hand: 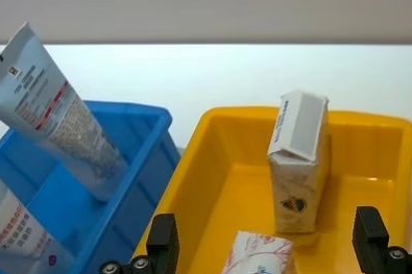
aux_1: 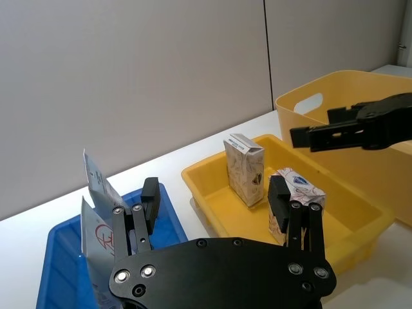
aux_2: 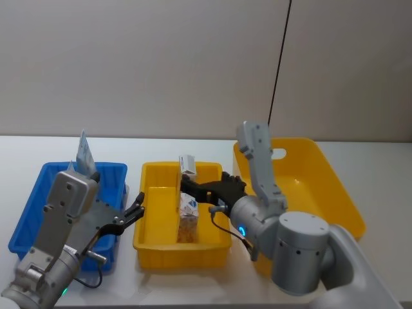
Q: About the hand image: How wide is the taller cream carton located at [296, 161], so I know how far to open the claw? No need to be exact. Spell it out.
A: Three centimetres
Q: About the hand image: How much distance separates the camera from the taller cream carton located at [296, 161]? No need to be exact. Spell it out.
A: Twenty-seven centimetres
